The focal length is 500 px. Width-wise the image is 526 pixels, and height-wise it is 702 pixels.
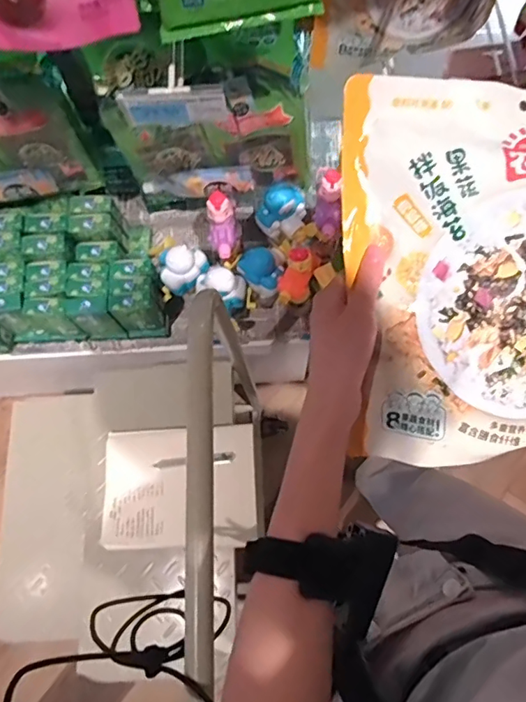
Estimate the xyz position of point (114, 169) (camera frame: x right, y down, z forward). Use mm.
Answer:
(-276, -335, 920)

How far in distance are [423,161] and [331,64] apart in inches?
15.32

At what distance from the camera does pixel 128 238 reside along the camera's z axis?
0.959 metres

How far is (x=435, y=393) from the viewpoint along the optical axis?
1.201 feet

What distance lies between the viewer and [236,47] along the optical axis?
60.5 cm

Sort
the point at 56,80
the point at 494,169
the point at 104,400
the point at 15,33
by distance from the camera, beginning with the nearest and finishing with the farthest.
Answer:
the point at 494,169 < the point at 15,33 < the point at 56,80 < the point at 104,400

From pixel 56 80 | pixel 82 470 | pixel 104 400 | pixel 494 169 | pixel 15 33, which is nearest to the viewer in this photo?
pixel 494 169

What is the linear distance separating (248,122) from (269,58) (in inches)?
3.51

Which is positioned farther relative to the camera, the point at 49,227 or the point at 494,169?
the point at 49,227

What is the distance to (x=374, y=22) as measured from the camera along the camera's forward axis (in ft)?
1.926

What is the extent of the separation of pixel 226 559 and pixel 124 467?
8.89 inches

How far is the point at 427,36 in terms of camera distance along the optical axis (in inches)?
24.55

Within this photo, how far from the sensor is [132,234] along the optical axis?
971mm

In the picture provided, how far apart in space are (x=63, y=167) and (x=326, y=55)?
44.8cm

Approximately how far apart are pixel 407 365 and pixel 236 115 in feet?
1.505

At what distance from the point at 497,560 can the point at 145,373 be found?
0.687m

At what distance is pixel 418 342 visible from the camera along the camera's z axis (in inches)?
14.25

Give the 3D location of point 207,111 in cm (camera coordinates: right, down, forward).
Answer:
(-5.5, -23.6, 49.1)

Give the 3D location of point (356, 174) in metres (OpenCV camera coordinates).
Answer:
(0.066, -0.126, 0.353)

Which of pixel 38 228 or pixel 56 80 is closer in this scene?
pixel 56 80

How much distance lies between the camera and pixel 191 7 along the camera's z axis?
409 millimetres

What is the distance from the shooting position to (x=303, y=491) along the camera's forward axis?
0.315 metres

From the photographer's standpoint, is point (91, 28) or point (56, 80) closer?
point (91, 28)
